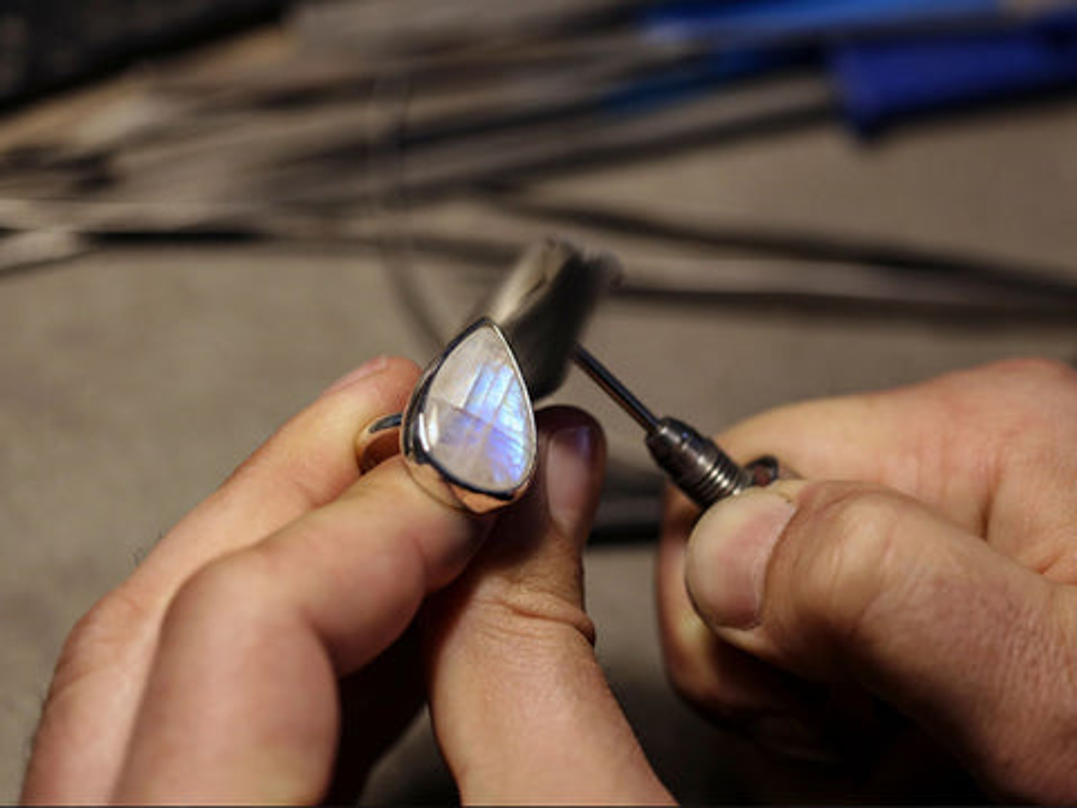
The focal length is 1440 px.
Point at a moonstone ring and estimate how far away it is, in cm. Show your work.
Pixel: (465, 425)
Edge pixels: (443, 499), (494, 324)
Size in the image = sqrt((494 - 443)^2 + (499 - 324)^2) = 182 px
Physical size: about 2.0 cm
Depth = focal length * physical size / size in the image = 1440 * 2.0 / 182 = 15.8 cm
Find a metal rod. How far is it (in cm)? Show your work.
Pixel: (615, 389)
Edge pixels: (575, 351), (656, 427)
Size in the image = sqrt((656 - 575)^2 + (427 - 351)^2) = 111 px
Physical size: about 1.5 cm
Depth = focal length * physical size / size in the image = 1440 * 1.5 / 111 = 19.5 cm
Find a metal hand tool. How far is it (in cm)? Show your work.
Pixel: (555, 344)
Edge pixels: (512, 270), (730, 494)
Size in the image = sqrt((730 - 512)^2 + (494 - 270)^2) = 313 px
Physical size: about 4.2 cm
Depth = focal length * physical size / size in the image = 1440 * 4.2 / 313 = 19.3 cm
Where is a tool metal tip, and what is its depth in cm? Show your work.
Pixel: (550, 306)
Edge pixels: (528, 391), (573, 245)
Size in the image = sqrt((573 - 528)^2 + (391 - 245)^2) = 153 px
Physical size: about 2.1 cm
Depth = focal length * physical size / size in the image = 1440 * 2.1 / 153 = 19.8 cm
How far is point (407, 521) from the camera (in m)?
0.159
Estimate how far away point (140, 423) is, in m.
0.256
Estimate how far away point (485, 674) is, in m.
0.164
